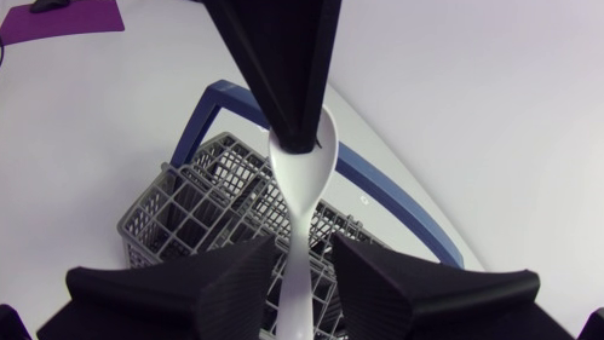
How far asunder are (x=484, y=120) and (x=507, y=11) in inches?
11.63

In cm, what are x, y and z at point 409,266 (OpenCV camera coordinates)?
(2.6, 2.3, 6.0)

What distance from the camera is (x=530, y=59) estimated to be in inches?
17.56

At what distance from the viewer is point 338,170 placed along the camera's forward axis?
148 millimetres

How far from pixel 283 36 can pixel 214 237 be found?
146 millimetres

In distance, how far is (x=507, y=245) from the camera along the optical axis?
570mm

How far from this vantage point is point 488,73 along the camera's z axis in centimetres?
53.1

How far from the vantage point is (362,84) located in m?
0.766

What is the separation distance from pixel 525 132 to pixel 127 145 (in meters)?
0.803

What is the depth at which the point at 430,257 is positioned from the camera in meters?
0.508

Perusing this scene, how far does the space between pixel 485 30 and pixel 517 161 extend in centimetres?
33.4

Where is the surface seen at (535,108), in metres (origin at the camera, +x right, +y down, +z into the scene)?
(0.557, -0.147, 0.468)

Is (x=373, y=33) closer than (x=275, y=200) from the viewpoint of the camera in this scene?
No

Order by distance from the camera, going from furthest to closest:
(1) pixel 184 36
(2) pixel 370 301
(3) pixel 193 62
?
(1) pixel 184 36, (3) pixel 193 62, (2) pixel 370 301

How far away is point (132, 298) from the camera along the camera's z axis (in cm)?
3.6

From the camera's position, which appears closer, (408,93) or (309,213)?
(309,213)

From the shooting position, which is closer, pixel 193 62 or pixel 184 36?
pixel 193 62

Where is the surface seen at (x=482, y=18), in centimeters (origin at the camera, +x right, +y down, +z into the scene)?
(44.6, -37.7, 49.8)

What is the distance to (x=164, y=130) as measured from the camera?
1.233 ft

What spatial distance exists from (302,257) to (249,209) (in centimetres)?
11.7

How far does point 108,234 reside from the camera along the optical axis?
0.788 ft

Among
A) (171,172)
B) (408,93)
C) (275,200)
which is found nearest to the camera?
(171,172)

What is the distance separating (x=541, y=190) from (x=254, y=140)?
686mm
